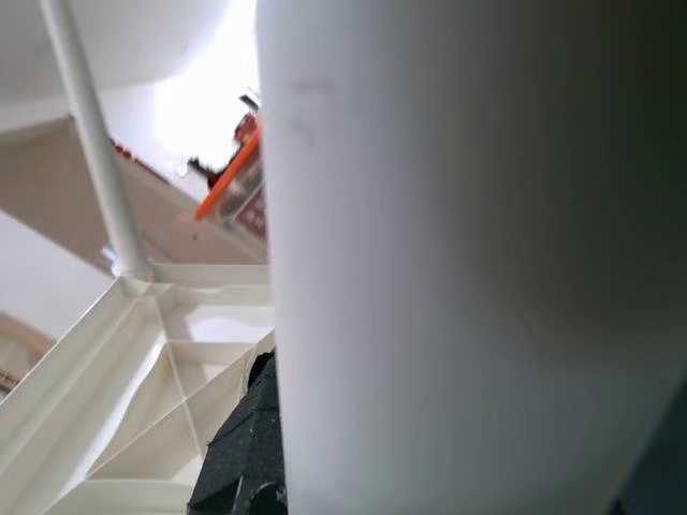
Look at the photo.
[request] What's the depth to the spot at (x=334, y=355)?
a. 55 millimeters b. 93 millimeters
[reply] a.
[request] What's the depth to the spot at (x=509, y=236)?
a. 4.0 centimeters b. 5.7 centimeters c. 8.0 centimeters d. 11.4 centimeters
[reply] a.
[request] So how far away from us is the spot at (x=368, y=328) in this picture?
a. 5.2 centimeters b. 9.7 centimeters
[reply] a.
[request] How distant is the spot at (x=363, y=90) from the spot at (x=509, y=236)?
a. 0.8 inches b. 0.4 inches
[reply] a.
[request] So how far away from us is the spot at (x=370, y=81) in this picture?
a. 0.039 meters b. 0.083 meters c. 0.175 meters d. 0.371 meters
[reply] a.
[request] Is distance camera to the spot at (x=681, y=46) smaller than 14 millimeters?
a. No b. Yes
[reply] a.
